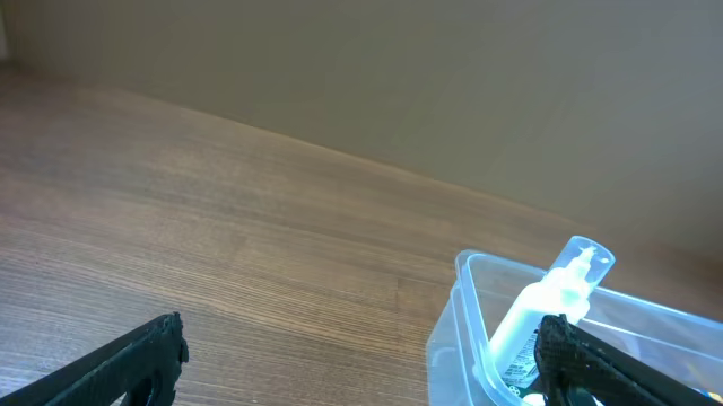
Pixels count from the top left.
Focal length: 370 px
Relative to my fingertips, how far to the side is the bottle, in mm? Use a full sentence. Seen from the wrist camera, the bottle is offset from the fingertips by 108 millimetres to the right.
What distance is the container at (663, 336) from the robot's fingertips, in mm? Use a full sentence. The distance from the fingertips to the container at (663, 336) is 342 millimetres.
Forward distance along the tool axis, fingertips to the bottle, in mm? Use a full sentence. The remaining forward travel before the fingers are even with the bottle is 88 millimetres.
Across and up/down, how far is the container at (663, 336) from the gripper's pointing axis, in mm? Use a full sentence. To center the container at (663, 336) on the tool axis, the gripper moves 255 millimetres to the right and 164 millimetres down.
